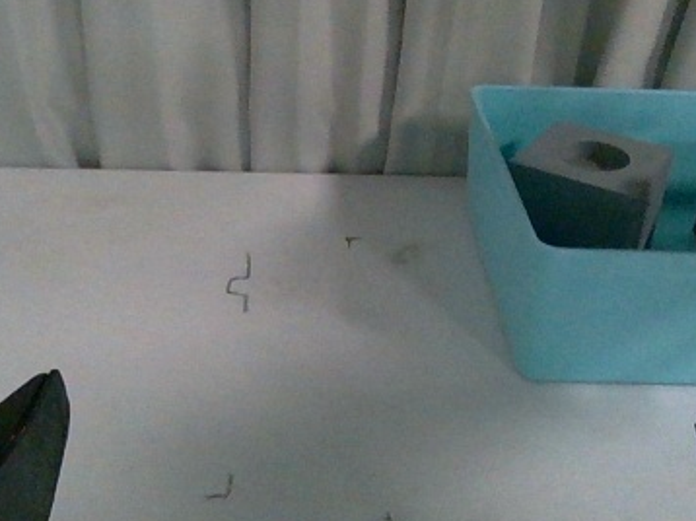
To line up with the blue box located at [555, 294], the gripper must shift right.
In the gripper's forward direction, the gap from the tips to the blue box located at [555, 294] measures 10.8 inches.
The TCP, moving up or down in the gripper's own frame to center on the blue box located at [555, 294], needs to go 7.2 inches down.
